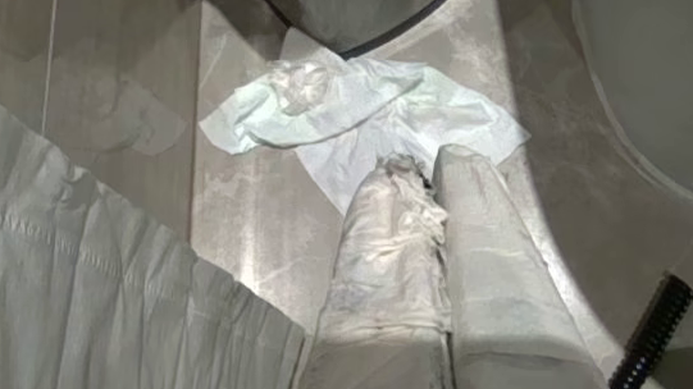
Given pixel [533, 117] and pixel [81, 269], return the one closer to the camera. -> pixel [81, 269]
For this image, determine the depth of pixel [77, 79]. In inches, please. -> 19.2
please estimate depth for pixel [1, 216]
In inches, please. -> 7.9
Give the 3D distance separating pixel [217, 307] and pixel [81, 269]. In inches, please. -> 5.8
